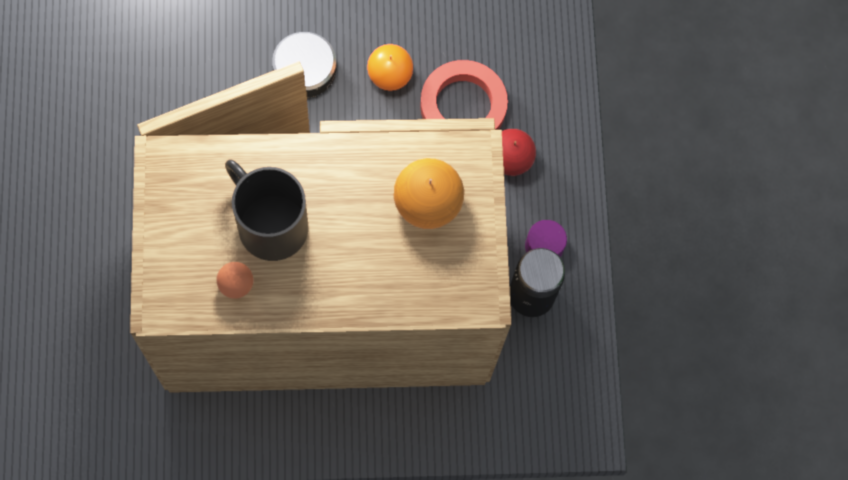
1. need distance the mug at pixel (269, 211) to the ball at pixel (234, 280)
0.10 metres
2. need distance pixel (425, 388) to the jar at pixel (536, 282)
0.21 metres
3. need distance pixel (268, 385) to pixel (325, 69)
0.43 metres
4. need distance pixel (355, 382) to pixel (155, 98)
0.48 metres
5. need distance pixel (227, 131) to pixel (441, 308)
0.36 metres
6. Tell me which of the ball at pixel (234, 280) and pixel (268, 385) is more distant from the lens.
Pixel (268, 385)
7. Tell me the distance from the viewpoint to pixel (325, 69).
2.07 metres
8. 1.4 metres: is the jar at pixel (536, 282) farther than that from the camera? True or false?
True
